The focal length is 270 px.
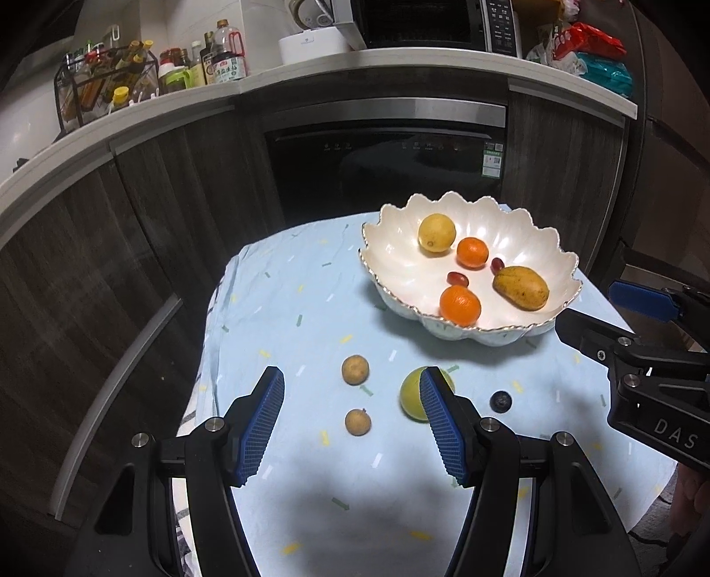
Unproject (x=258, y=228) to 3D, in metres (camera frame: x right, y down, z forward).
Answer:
(-0.264, -0.212, 0.726)

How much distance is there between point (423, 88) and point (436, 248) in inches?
14.54

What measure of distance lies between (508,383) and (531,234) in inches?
9.11

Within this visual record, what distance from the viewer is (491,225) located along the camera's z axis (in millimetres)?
372

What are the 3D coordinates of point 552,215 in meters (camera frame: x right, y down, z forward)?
(0.488, -0.212, 0.504)

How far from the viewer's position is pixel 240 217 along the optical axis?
0.64 metres

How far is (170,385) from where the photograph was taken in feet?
1.57

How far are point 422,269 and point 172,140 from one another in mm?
523

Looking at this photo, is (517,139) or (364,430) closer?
(364,430)

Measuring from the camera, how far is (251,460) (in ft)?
0.23

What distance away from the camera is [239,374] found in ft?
0.88

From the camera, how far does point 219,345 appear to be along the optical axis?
0.961 ft

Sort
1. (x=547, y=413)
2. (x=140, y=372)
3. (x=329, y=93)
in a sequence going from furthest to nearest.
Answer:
(x=329, y=93), (x=140, y=372), (x=547, y=413)

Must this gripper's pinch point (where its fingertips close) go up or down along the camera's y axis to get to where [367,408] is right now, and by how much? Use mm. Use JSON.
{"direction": "down", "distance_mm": 61}

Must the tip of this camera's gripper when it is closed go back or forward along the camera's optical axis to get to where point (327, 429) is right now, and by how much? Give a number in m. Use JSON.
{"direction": "forward", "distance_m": 0.091}

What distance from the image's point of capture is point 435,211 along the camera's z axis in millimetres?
394

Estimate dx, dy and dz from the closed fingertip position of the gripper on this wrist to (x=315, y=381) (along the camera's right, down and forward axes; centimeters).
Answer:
(-3.5, 4.2, 12.8)

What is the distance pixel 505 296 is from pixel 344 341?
0.679ft

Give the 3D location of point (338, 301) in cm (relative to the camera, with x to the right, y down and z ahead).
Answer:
(-1.6, -0.2, 33.8)

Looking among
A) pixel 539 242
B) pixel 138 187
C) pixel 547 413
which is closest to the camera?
pixel 547 413

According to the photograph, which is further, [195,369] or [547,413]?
[195,369]

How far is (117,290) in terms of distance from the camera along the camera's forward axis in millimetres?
342

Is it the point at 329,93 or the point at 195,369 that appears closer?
the point at 329,93

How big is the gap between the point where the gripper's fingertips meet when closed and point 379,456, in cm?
11.7

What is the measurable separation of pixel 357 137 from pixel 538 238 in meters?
0.44

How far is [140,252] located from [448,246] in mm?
518

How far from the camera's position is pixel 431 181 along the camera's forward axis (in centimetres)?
56.6
